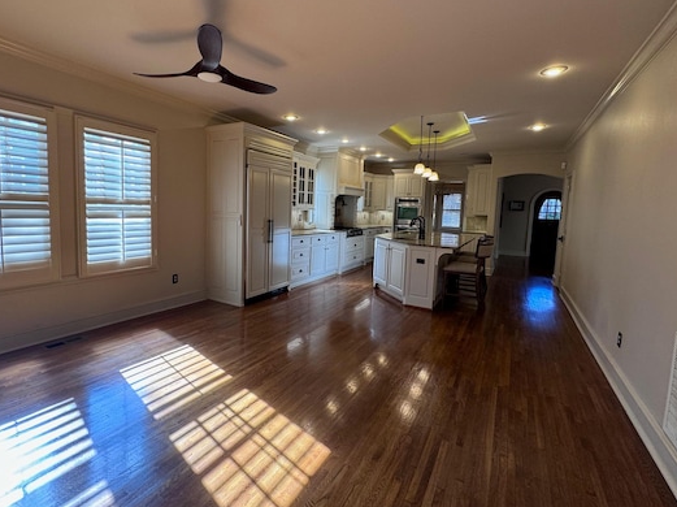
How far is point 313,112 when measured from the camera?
175 inches

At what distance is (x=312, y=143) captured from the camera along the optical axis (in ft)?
21.8

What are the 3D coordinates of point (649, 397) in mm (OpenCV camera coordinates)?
(1899, 876, 2292)

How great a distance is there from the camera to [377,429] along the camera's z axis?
7.20ft

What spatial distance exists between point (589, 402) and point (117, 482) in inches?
120

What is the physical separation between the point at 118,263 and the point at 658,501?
4.44 metres

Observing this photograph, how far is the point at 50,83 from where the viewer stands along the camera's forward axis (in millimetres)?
2847

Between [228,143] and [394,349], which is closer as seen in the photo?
[394,349]

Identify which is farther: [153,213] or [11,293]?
[153,213]

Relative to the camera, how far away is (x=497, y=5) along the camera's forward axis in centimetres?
209

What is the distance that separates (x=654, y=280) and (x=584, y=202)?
2732mm

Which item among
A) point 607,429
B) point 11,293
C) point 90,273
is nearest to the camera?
point 607,429

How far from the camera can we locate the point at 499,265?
8.38m

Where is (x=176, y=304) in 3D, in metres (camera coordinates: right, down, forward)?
(-2.11, 0.66, 4.34)

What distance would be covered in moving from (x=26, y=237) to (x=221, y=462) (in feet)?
8.63

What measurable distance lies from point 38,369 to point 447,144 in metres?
6.88

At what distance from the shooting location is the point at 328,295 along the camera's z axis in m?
5.34

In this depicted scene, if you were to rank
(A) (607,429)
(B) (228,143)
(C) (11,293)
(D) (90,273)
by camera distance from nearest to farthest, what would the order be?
(A) (607,429), (C) (11,293), (D) (90,273), (B) (228,143)

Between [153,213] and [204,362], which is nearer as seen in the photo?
[204,362]

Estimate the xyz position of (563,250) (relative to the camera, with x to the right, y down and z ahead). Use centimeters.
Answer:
(378, -7, 610)

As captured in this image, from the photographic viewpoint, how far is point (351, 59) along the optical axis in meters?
2.85

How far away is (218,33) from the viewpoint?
2.14 metres

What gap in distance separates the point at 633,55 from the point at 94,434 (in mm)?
4543
